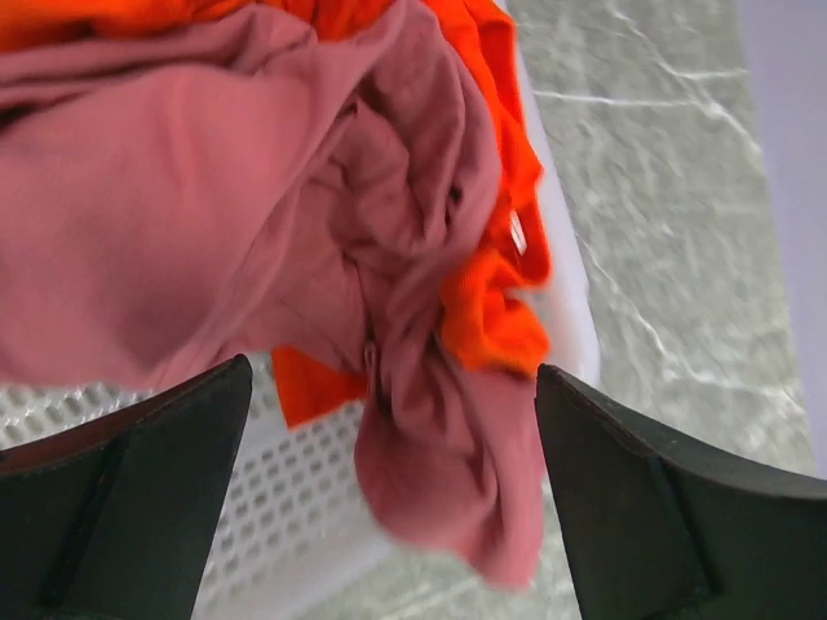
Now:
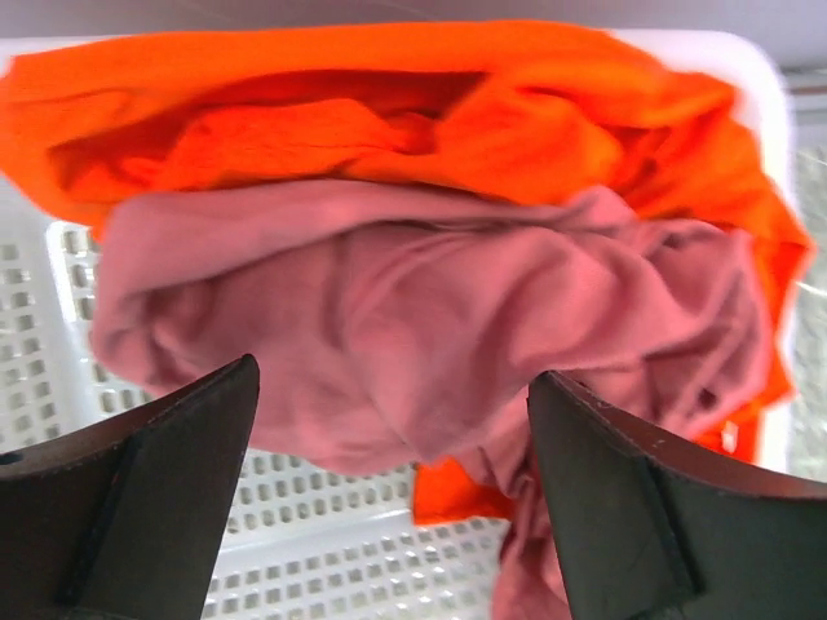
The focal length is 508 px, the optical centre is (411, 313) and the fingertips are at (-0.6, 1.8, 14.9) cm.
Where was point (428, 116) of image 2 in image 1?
out of view
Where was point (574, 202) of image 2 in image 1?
[232, 26]
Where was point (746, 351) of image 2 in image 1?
[476, 138]
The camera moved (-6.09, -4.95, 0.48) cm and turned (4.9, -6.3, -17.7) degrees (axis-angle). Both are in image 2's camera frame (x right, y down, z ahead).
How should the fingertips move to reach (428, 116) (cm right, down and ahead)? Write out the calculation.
Same point in image 1: out of view, so can't triangulate
Depth ≈ 15.9 cm
Right of the camera = (x - centre x) · depth / focal length = (428 - 411) · 15.9 / 508 = 0.5 cm
Down from the camera = (y - centre y) · depth / focal length = (116 - 313) · 15.9 / 508 = -6.2 cm
Offset = (right, down, depth) - fingertips = (0.5, -6.2, 15.9) - (-0.6, 1.8, 14.9) = (1.1, -8.0, 1.0) cm
Is that point where the fingertips would close? no
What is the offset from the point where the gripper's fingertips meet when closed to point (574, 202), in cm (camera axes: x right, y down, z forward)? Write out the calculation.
Same point in image 1: (232, 26)
Lens distortion: small
Without the rotation = (232, 26) rotated by (-4.9, 6.3, 17.7) degrees = (380, 57)
Shift in x = 380 - 574 = -194 px
Pixels from centre = 380 - 411 = -31 px
Depth = (focal length · move right - pixels from centre · move ahead) / shift = (508 · (-6.09) - (-31) · 0.48) / (-194) = (-3093.72 - (-14.88)) / (-194) = -3078.84 / (-194) = 15.9 cm
Right of the camera = (x - centre x) · depth / focal length = (574 - 411) · 15.9 / 508 = 5.1 cm
Down from the camera = (y - centre y) · depth / focal length = (202 - 313) · 15.9 / 508 = -3.5 cm
Offset = (right, down, depth) - fingertips = (5.1, -3.5, 15.9) - (-0.6, 1.8, 14.9) = (5.7, -5.3, 1.0) cm
Is that point where the fingertips would close? no
